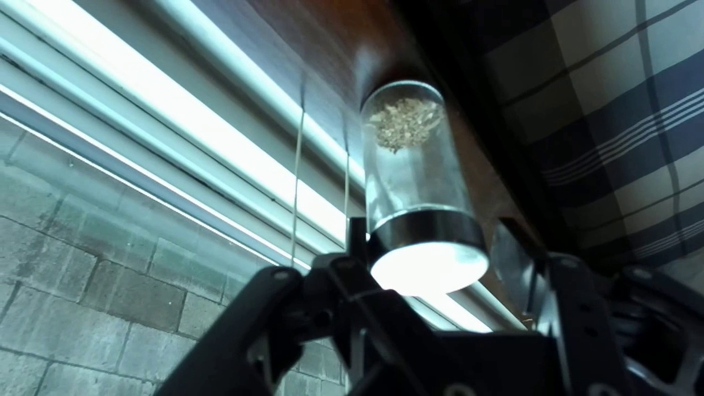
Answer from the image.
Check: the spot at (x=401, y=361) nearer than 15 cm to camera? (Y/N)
Y
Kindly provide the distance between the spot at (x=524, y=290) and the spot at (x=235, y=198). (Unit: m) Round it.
0.24
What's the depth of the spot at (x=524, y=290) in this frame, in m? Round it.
0.13
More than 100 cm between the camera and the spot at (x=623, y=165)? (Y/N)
N
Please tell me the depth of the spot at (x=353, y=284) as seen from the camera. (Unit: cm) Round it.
11
